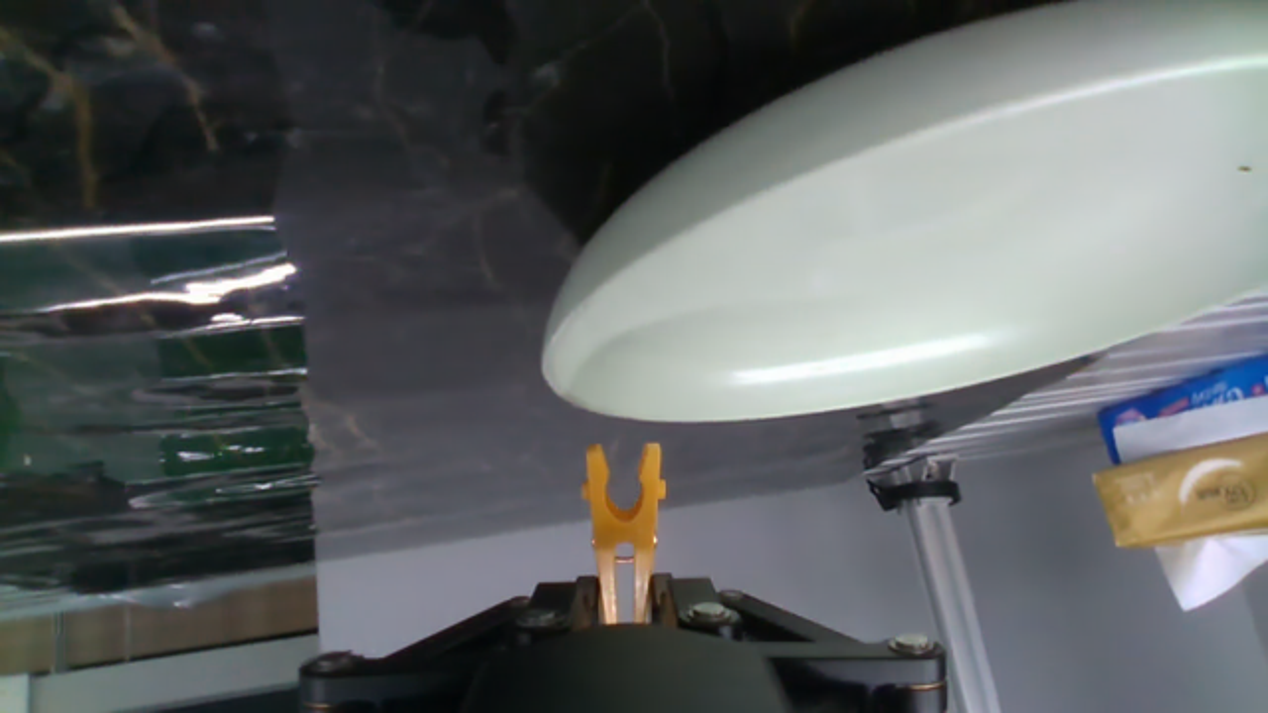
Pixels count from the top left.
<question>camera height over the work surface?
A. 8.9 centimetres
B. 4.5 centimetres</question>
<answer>A. 8.9 centimetres</answer>
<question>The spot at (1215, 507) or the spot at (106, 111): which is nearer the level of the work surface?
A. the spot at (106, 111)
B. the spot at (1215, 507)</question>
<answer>A. the spot at (106, 111)</answer>
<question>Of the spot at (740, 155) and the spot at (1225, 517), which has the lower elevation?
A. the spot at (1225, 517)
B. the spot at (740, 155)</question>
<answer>B. the spot at (740, 155)</answer>
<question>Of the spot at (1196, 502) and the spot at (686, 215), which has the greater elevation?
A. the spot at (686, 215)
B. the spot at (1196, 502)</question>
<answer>B. the spot at (1196, 502)</answer>
